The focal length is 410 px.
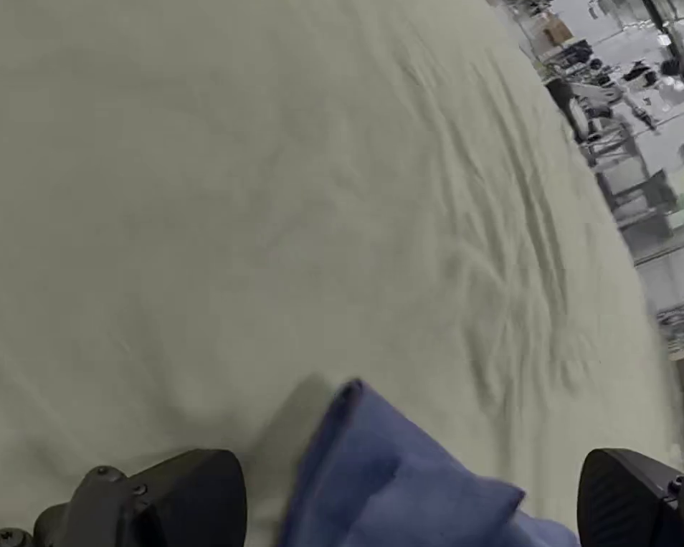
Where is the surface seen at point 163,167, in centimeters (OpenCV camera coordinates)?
(-5.5, -3.1, 11.5)

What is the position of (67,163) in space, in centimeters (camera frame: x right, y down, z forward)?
(-7.6, -2.9, 9.3)

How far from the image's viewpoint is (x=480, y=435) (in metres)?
0.177

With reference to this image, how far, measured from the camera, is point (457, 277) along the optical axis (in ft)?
0.678

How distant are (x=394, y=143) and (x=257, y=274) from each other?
0.398 feet

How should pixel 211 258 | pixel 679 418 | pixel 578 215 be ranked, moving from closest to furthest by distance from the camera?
pixel 211 258
pixel 578 215
pixel 679 418

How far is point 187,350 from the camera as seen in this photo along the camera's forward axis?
102 millimetres

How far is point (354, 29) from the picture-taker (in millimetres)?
230

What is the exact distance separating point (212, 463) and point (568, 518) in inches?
9.86

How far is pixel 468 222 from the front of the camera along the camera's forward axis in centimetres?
23.9

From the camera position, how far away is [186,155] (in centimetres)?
12.1

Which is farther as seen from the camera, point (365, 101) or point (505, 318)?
point (505, 318)

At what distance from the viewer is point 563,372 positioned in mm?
276

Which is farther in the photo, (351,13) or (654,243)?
(654,243)

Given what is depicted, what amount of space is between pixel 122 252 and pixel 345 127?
12.1 cm

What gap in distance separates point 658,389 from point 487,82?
0.725 m

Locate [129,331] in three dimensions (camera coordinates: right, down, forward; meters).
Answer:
(-0.053, 0.014, 0.093)

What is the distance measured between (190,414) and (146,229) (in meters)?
0.050

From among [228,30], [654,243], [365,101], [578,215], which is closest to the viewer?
[228,30]

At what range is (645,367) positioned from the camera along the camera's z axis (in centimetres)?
58.8

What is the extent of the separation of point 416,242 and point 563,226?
32.1 centimetres

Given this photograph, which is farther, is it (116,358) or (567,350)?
(567,350)

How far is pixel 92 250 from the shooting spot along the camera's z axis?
0.093 metres
